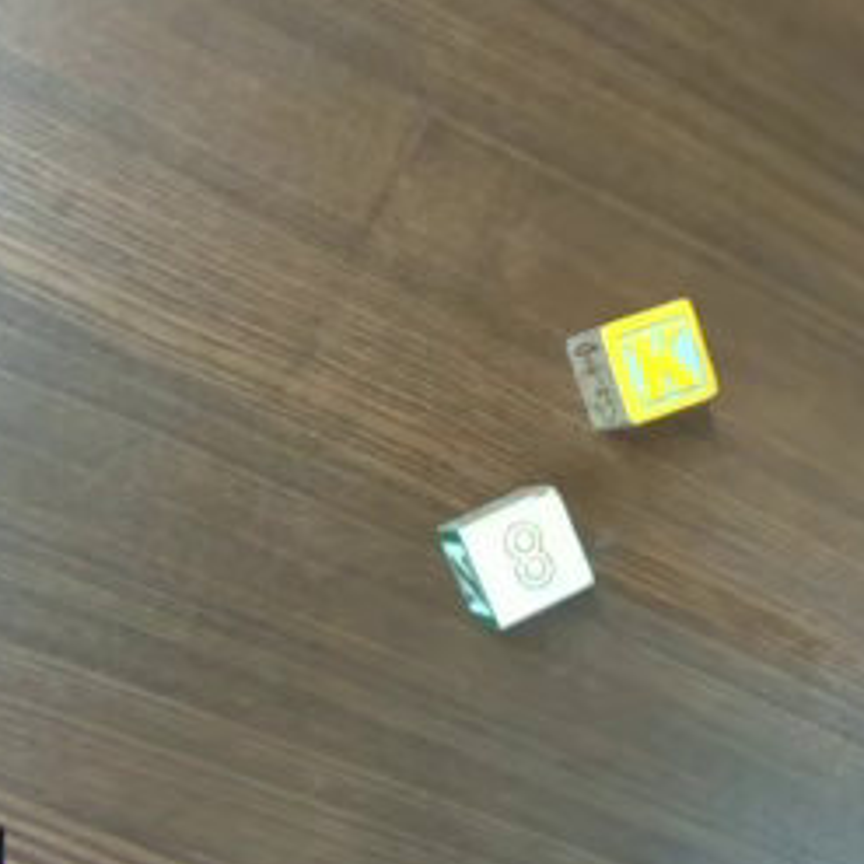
Question: Mirror this picture across its horizontal midline: is the yellow cube @ (645, 355) now left or right of centre?
Answer: Right

Question: If this photo were flipped top to bottom, which half would the yellow cube @ (645, 355) appear in, right or left?
Answer: Right

